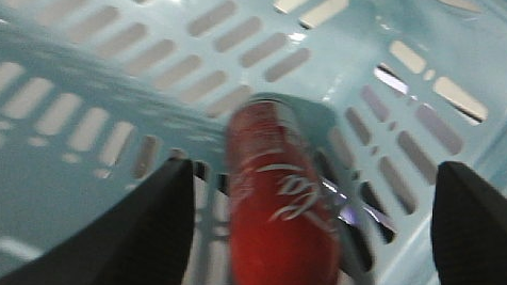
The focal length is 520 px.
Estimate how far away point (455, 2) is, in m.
0.22
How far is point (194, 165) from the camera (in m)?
0.27
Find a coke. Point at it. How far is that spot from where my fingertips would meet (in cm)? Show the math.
Where the fingertips would meet: pixel (317, 198), depth ≈ 12.0 cm
Coke: pixel (282, 231), depth ≈ 22.2 cm
Ahead = object depth − fingertip depth = 22.2 − 12.0 = 10.2 cm
Right of the fingertips ≈ -1.5 cm
Down from the fingertips ≈ 3.9 cm
Total distance = √(ahead² + right² + down²) = √(10.2² + (-1.5)² + 3.9²) = 11.0 cm
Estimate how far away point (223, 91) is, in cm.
36.5
